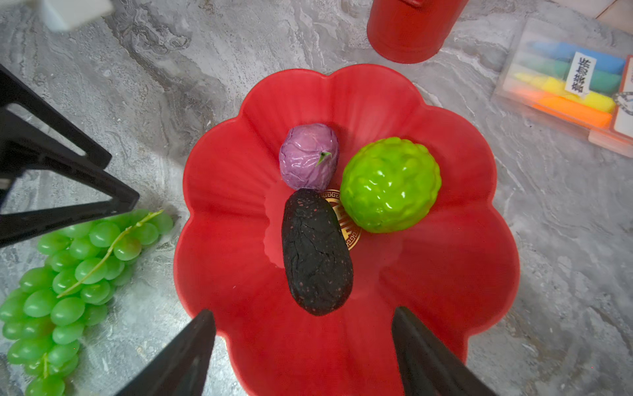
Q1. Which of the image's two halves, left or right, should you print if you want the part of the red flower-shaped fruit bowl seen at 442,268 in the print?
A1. Right.

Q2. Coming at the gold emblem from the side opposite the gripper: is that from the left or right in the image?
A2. Right.

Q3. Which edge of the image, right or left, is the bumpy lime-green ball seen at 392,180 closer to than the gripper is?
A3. Right.

